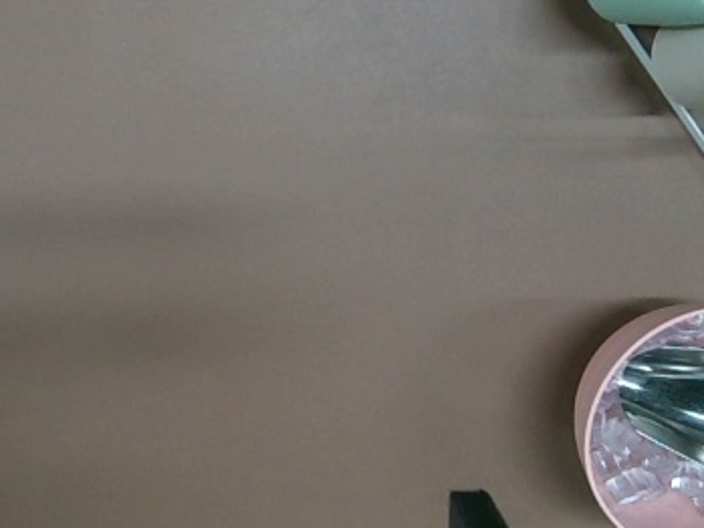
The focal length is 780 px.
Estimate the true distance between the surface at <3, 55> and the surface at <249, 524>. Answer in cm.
Around 43.6 centimetres.

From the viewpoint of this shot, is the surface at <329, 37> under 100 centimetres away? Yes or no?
yes

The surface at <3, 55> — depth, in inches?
The surface at <3, 55> sits about 22.4 inches away.

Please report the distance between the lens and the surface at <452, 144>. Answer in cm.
The camera is 62.4 centimetres from the surface at <452, 144>.

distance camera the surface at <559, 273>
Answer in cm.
I'd estimate 65.6 centimetres.

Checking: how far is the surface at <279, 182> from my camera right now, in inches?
Roughly 24.2 inches.

